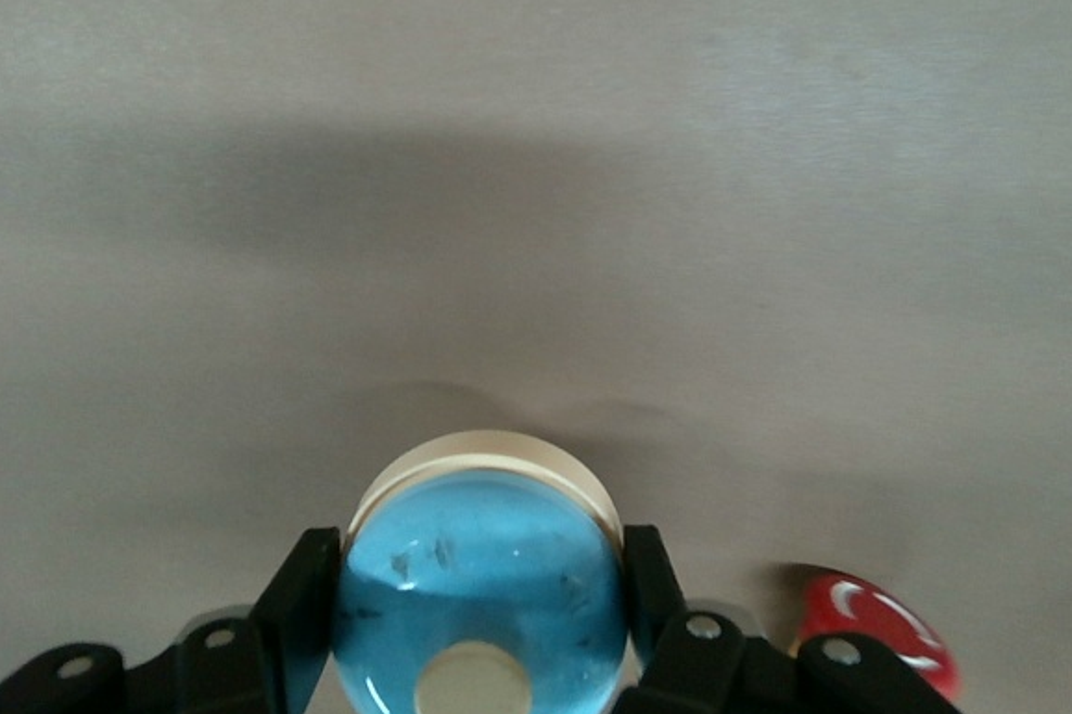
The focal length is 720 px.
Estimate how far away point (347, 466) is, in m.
0.203
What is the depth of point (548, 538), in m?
0.130
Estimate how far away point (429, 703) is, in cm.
11.8
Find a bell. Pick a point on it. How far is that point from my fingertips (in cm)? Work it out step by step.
Where the fingertips would meet: at (480, 557), depth ≈ 16.4 cm
Bell: at (481, 599), depth ≈ 12.4 cm
Forward = object depth − fingertip depth = 12.4 − 16.4 = -4.0 cm
Right of the fingertips ≈ 0.3 cm
Down from the fingertips ≈ -0.7 cm
Distance = √(forward² + right² + down²) = √((-4.0)² + 0.3² + (-0.7)²) = 4.1 cm
